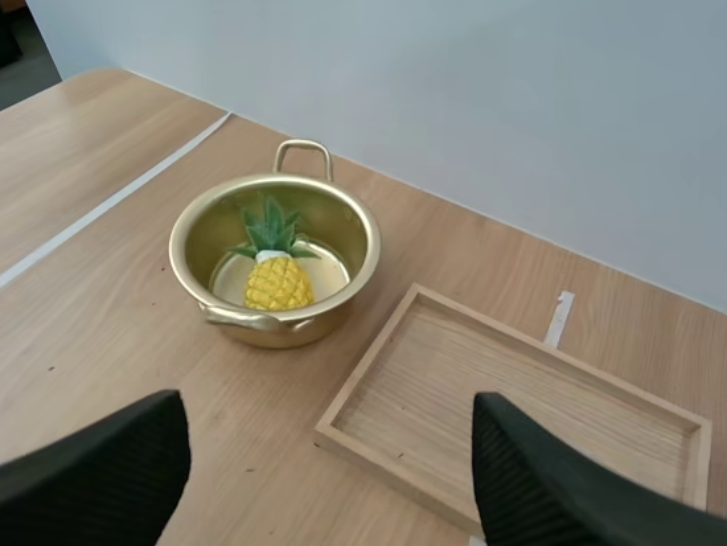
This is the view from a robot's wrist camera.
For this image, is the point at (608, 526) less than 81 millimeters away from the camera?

Yes.

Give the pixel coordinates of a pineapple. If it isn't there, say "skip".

(278, 284)

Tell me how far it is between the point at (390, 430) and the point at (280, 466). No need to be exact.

82 millimeters.

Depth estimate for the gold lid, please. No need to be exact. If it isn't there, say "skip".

skip

